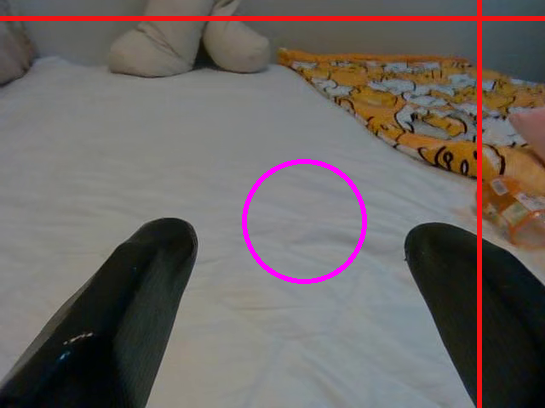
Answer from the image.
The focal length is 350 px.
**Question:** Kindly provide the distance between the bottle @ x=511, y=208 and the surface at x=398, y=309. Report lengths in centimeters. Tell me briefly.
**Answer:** Somewhere around 22.0cm.

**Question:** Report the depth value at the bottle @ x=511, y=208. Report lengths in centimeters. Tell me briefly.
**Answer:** Somewhere near 41.7cm.

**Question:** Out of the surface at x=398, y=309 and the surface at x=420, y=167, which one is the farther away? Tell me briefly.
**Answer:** The surface at x=420, y=167, I'd say.

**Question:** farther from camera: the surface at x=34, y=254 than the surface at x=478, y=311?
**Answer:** Yes.

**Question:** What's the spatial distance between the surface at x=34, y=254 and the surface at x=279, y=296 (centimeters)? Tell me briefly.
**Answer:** It comes to 25.3cm.

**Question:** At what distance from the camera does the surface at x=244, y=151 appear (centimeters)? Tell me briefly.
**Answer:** Close to 58.7cm.

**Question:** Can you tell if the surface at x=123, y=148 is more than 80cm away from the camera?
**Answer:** No.

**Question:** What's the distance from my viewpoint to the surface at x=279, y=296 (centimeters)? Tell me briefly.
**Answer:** Approximately 31.8cm.

